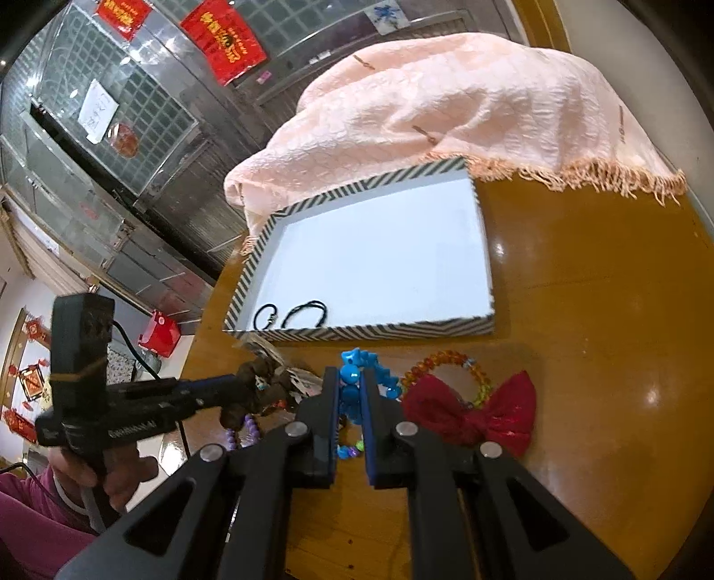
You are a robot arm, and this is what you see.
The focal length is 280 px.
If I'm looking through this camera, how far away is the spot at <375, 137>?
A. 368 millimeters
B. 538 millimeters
A
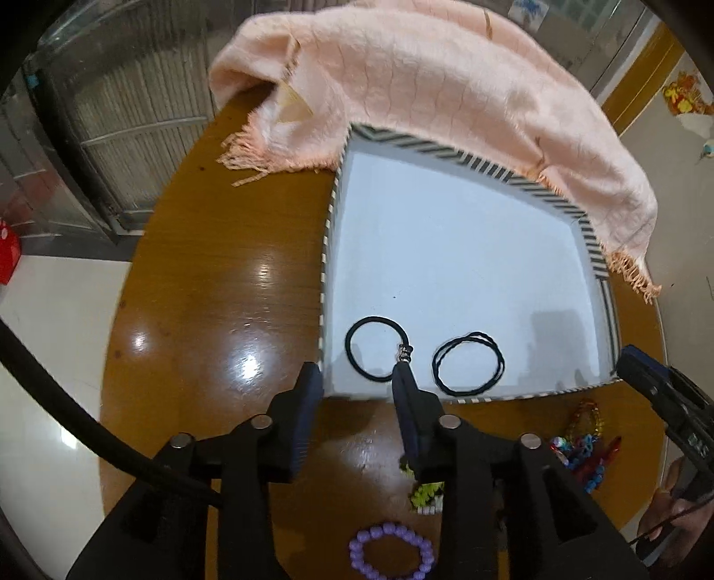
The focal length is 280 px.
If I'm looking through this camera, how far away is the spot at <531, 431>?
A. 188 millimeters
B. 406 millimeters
A
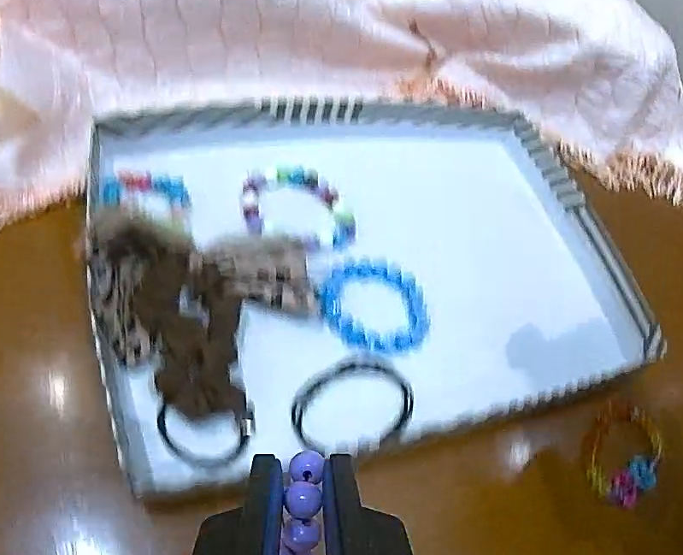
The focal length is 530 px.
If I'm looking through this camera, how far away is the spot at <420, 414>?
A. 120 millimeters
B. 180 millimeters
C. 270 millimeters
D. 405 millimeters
C
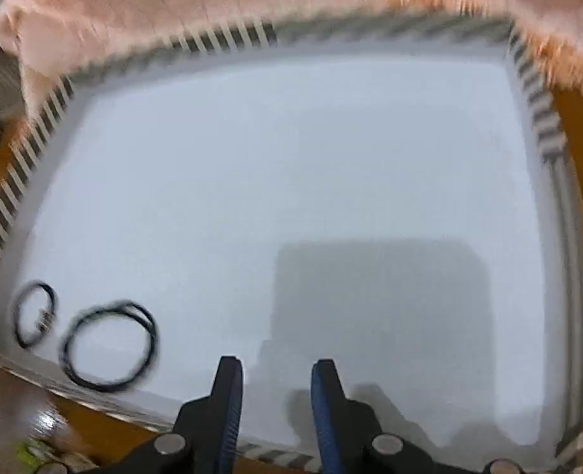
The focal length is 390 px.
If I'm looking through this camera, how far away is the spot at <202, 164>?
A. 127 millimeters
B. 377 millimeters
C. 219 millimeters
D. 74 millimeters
C
